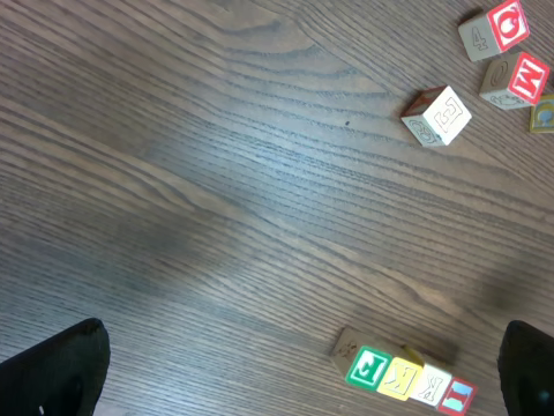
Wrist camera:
(1) Camera-to-point at (268, 60) range?
Solution: 25.1 centimetres
(2) Give me the range from the camera to the point at (481, 292).
Solution: 32.0 centimetres
(3) Is the point at (326, 96) nearer to the camera than the point at (46, 78), or the other way round?
Solution: the point at (46, 78)
(4) How far off is the point at (147, 254) from whoever took this picture?
Solution: 25.0 centimetres
(5) Looking at this photo, what's the depth of the point at (59, 280)?
Solution: 24.0 centimetres
